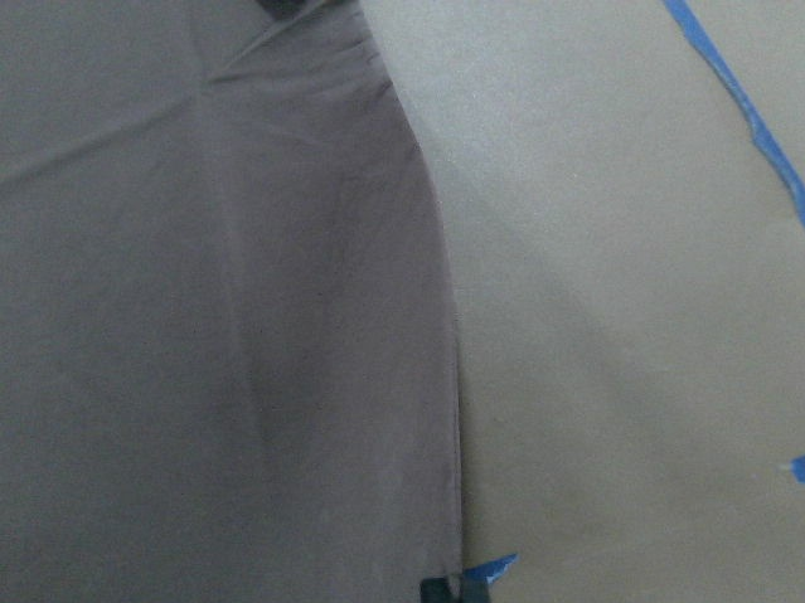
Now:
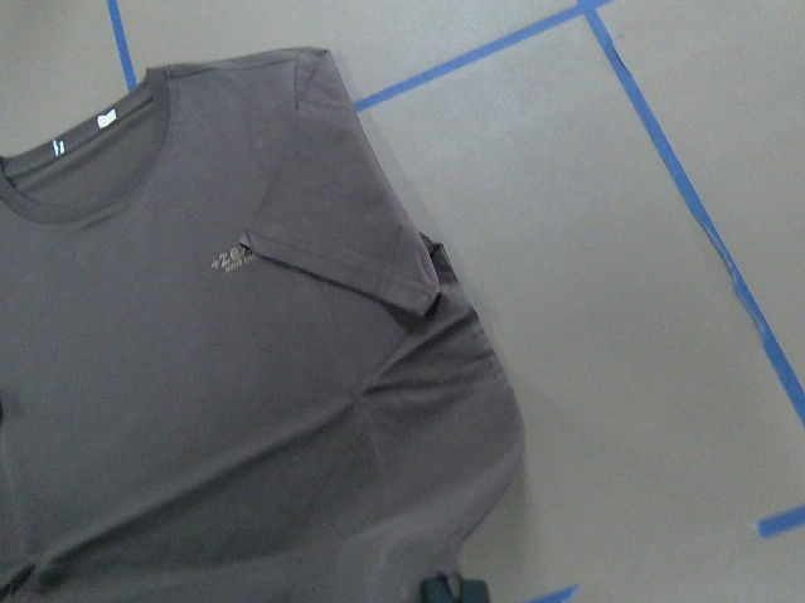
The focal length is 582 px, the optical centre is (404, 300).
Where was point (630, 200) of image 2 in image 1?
[608, 34]
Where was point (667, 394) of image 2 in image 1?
[656, 280]
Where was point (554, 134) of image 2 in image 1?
out of view
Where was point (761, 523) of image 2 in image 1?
[797, 459]
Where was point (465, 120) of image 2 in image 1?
out of view
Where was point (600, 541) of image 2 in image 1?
[555, 490]
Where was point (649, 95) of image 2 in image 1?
out of view
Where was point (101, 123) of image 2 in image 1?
out of view
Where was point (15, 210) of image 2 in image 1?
out of view
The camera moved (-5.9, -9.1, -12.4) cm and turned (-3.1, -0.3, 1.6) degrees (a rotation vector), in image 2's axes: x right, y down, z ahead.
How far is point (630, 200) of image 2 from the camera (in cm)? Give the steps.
In image 1: (608, 34)
Lens distortion: small
Corrected for the turn = (608, 34) rotated by (3.1, 0.3, -1.6) degrees = (609, -11)
Parallax in y = -11 - 200 = -211 px
Pixels from centre = -11 - 300 = -311 px
Depth = (focal length · move down - pixels from centre · move ahead) / parallax = (582 · (-9.1) - (-311) · (-12.4)) / (-211) = (-5296.2 - 3856.4) / (-211) = -9152.6 / (-211) = 43.4 cm
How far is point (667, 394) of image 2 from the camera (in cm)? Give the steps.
In image 1: (656, 280)
Lens distortion: small
Corrected for the turn = (656, 280) rotated by (3.1, 0.3, -1.6) degrees = (659, 241)
Parallax in y = 241 - 394 = -153 px
Pixels from centre = 241 - 300 = -59 px
Depth = (focal length · move down - pixels from centre · move ahead) / parallax = (582 · (-9.1) - (-59) · (-12.4)) / (-153) = (-5296.2 - 731.6) / (-153) = -6027.8 / (-153) = 39.4 cm
